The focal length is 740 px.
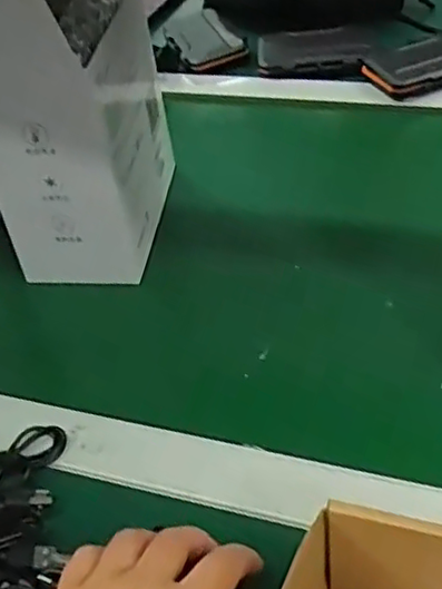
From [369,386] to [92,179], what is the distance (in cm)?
47.7

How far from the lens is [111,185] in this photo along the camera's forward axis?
1.701 feet

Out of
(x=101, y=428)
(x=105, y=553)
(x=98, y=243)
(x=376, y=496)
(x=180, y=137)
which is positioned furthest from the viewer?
(x=180, y=137)

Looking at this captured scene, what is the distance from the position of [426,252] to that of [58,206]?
0.479m

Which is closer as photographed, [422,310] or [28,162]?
[28,162]

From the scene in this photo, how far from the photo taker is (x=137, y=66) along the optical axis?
56.4cm

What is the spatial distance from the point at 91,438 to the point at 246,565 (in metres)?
0.157

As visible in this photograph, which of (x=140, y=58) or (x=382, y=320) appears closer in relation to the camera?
(x=140, y=58)

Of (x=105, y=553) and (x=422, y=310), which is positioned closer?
(x=105, y=553)

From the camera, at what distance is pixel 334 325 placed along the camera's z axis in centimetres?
84.5

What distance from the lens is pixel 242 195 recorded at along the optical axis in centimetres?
75.1

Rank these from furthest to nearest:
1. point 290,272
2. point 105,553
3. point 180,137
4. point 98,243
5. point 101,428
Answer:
point 290,272, point 180,137, point 98,243, point 101,428, point 105,553

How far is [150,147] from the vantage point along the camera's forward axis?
1.963ft

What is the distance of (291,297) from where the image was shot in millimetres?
815

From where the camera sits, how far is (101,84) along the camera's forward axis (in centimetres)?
47.2

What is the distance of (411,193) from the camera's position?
83.8 centimetres

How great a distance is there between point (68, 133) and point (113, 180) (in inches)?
1.88

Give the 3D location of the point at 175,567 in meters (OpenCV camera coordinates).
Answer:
(-0.022, 0.128, 0.356)

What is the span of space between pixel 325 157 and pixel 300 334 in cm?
19.7

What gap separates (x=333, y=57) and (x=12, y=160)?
0.415 meters

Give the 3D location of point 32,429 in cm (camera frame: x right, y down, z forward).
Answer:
(-12.0, 8.6, 47.7)

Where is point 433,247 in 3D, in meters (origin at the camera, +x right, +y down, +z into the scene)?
(0.246, -0.055, 0.860)

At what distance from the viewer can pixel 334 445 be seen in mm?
860
